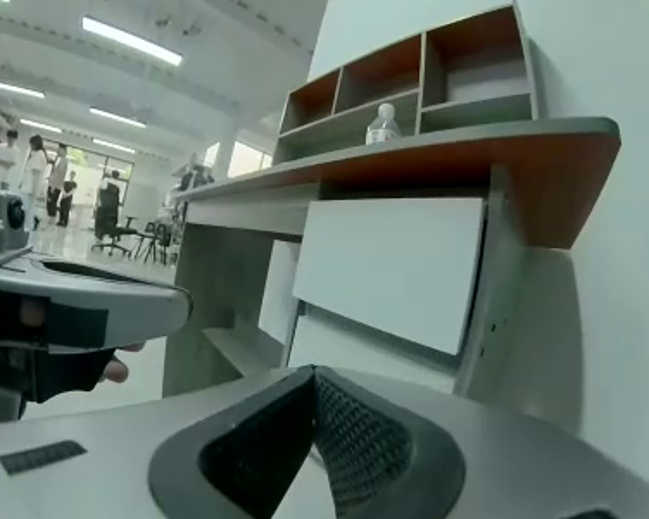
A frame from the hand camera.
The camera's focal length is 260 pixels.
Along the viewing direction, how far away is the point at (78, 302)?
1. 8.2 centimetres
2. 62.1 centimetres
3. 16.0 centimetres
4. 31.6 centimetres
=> 1
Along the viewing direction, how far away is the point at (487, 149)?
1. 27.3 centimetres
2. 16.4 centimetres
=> 2
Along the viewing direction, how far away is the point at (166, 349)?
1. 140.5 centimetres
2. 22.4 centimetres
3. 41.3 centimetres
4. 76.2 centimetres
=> 4
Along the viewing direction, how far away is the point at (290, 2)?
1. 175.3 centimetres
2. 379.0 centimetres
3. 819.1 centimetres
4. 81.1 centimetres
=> 1
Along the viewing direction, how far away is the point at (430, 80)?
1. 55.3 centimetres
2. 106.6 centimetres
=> 1
